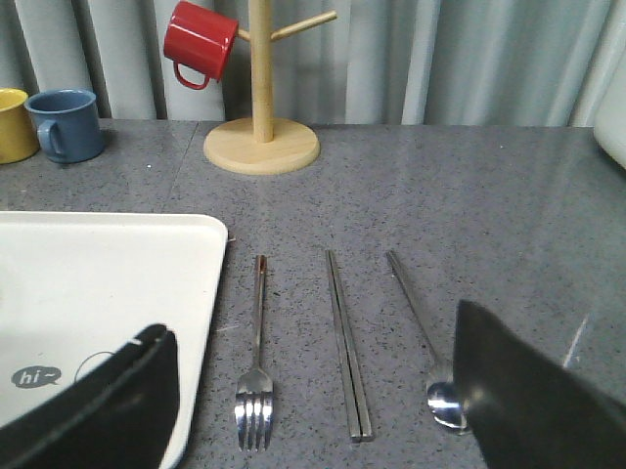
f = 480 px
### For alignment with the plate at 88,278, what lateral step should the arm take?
19.2 cm to the left.

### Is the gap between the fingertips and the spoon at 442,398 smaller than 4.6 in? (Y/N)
N.

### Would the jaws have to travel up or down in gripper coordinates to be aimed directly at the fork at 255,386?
Down.

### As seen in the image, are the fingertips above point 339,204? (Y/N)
N.

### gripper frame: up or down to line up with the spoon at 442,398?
Down.

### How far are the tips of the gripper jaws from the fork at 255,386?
~22.6 cm.

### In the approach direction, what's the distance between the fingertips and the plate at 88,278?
~26.7 cm.

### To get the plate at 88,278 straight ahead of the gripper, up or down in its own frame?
Down.

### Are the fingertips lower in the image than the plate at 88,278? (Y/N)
Y.

